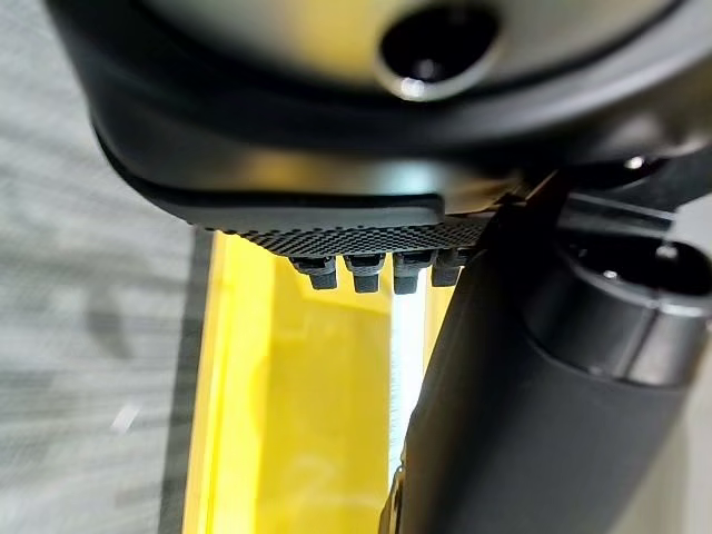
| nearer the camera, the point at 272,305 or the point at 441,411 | point at 441,411 |
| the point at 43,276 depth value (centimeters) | 50.6 |
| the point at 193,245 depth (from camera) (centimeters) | 67.5 |
